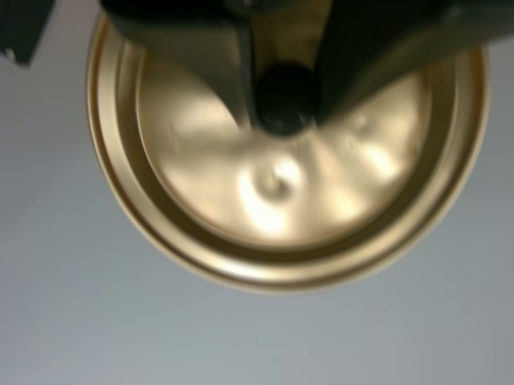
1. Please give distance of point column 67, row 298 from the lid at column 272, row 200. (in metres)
0.344m
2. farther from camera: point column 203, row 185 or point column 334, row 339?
point column 334, row 339
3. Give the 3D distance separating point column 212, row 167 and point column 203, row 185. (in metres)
0.010m
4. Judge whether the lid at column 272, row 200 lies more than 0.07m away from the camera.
yep
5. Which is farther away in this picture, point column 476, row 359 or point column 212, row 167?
point column 476, row 359
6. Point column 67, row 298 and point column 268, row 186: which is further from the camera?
point column 67, row 298
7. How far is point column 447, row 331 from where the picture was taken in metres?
0.354m
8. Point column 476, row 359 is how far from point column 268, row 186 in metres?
0.370m
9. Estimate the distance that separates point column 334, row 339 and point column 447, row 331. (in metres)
0.130m
